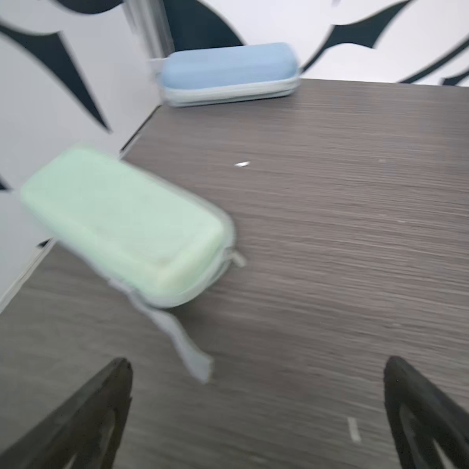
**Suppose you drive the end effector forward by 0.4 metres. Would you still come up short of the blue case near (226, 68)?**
no

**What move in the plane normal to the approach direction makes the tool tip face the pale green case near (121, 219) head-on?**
0.085 metres to the left and 0.013 metres up.

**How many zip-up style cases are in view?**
Two cases

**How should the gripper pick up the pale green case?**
Grip it gently across its narrower sides, keeping the dangling strap clear of the fingers.

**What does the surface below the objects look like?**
It is a flat, grey-brown surface with a streaky wood-grain look.

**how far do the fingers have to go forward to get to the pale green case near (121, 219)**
0.100 metres ahead.

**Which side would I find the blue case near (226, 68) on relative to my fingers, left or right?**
Left, judging by the image.

